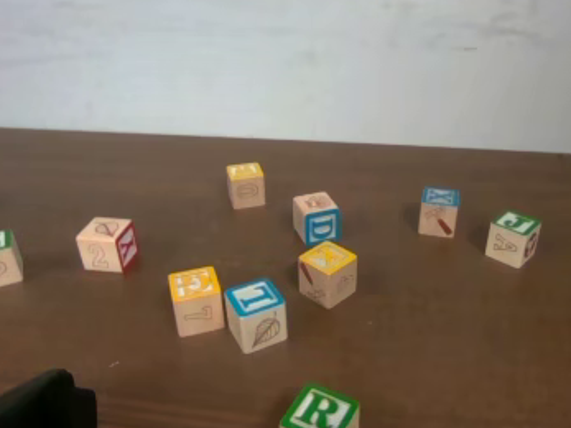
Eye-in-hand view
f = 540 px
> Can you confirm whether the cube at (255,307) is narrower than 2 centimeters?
No
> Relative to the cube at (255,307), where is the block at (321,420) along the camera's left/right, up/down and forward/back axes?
4.3 centimeters to the right, 4.2 centimeters down and 7.0 centimeters back
